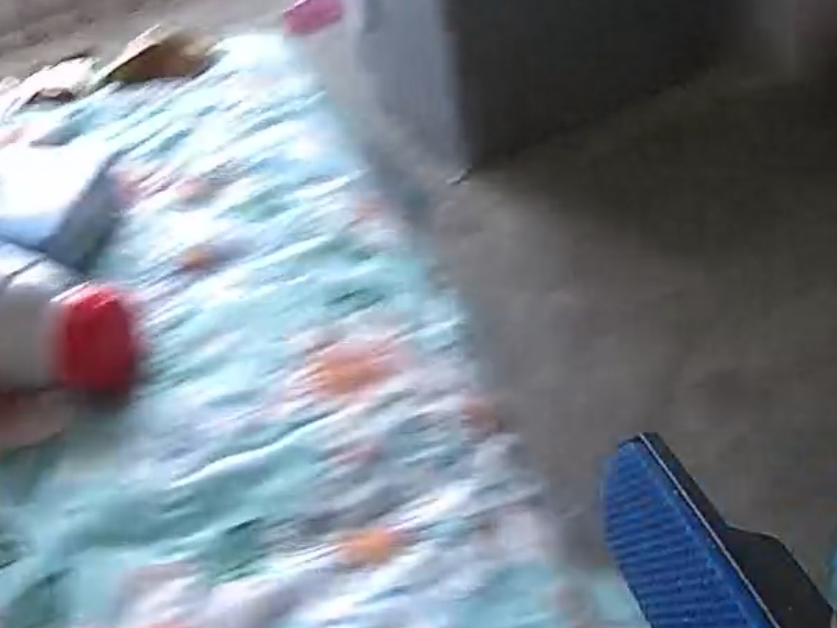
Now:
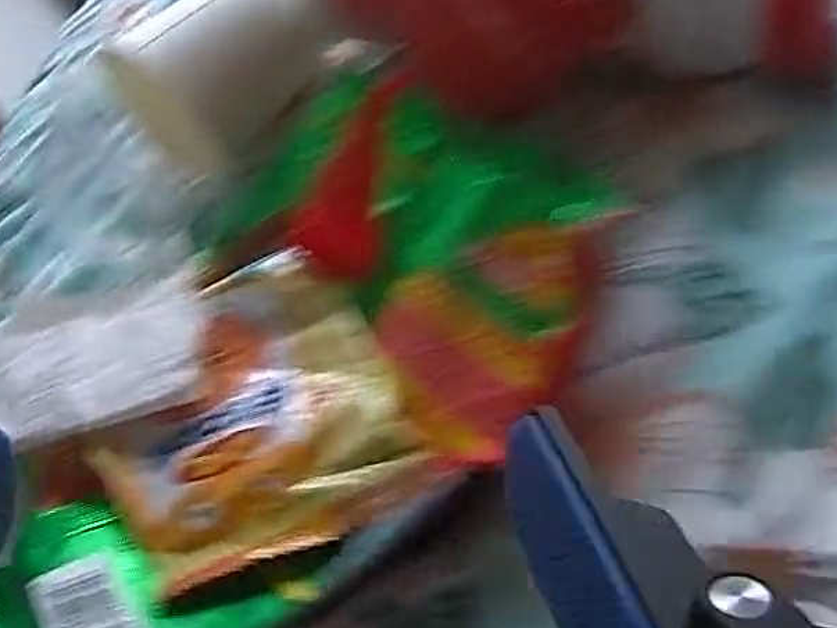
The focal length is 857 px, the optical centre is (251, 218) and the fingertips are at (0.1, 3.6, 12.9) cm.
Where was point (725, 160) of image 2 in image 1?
[24, 450]
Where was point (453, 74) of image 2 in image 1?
out of view
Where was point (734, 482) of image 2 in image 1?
out of view
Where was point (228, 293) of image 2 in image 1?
out of view
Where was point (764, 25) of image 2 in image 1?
[57, 354]
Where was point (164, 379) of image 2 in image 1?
out of view
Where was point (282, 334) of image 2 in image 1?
out of view
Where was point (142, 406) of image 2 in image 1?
out of view
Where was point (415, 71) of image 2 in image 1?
out of view
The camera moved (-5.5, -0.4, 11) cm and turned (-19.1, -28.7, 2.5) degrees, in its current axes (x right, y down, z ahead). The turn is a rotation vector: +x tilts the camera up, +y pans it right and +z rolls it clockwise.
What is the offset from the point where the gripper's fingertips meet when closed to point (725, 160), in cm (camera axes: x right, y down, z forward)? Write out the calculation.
In image 1: (24, 450)
Lens distortion: too large to triangulate
Depth by eye: about 21.4 cm
Right of the camera: about 13.3 cm
Down from the camera: about -1.6 cm
From the fingertips = (right, down, depth) - fingertips = (13.3, -1.6, 21.4) - (0.1, 3.6, 12.9) = (13.2, -5.2, 8.5) cm
Between the fingers? no
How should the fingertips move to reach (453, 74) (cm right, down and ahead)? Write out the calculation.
In image 1: out of view, so can't triangulate
Depth by eye: about 26.1 cm
Right of the camera: about 6.3 cm
Down from the camera: about -4.5 cm
From the fingertips = (right, down, depth) - fingertips = (6.3, -4.5, 26.1) - (0.1, 3.6, 12.9) = (6.2, -8.1, 13.2) cm
Between the fingers? no
